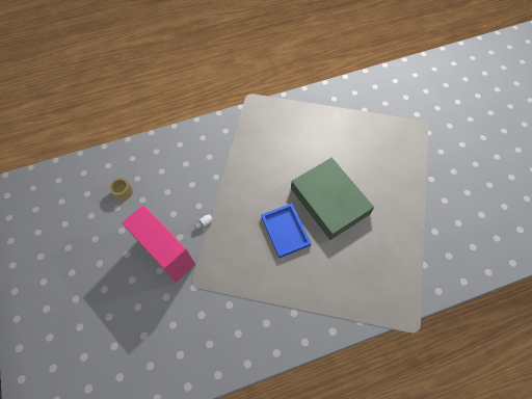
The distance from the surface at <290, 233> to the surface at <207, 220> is 156 millimeters.
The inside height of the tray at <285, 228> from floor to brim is 8 millimeters.
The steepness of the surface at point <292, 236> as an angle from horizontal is 0 degrees.
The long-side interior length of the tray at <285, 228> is 77 millimeters.
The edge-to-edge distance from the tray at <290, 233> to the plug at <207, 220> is 91 millimeters.
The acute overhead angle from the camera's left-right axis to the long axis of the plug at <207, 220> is 38 degrees.
